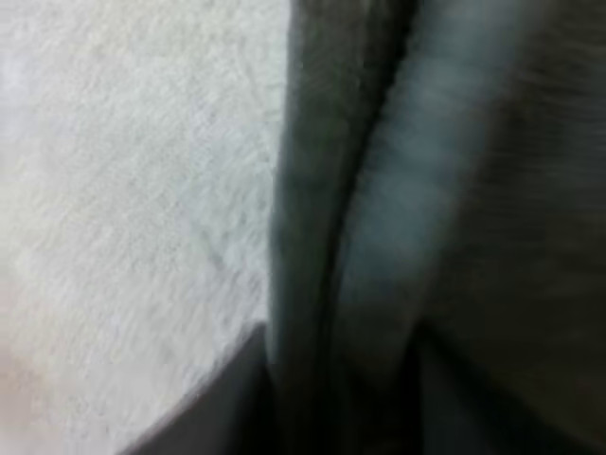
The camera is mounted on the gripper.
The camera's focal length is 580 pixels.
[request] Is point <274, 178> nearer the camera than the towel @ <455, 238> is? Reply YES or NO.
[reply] NO
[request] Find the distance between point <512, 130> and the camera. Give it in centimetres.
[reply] 12.5 cm
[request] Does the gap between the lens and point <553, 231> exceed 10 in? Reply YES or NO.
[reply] NO
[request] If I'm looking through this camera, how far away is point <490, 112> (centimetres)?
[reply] 12.5 cm
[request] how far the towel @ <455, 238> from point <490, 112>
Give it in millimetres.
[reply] 29 mm
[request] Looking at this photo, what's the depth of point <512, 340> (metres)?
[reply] 0.132 m
